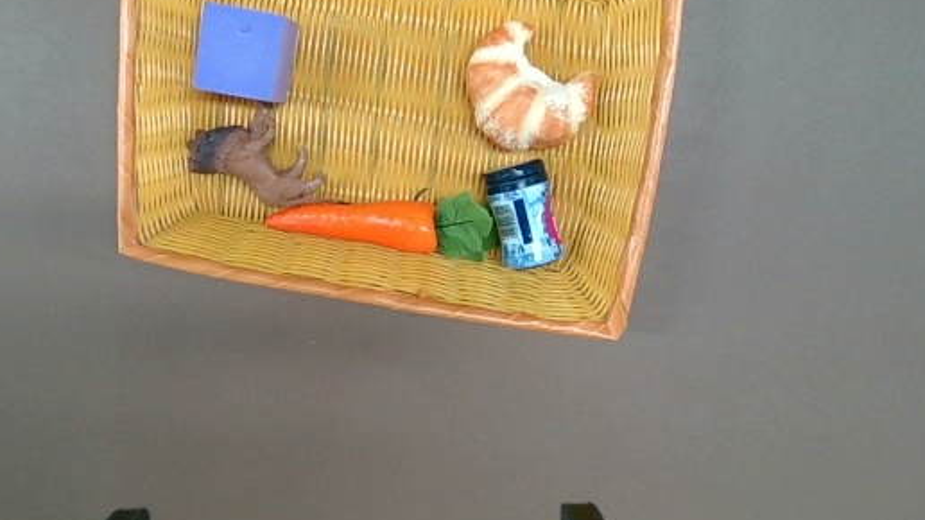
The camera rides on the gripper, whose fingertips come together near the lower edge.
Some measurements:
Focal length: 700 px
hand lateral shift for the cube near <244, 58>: 10.3 cm to the left.
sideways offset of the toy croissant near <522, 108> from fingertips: 10.0 cm to the right.
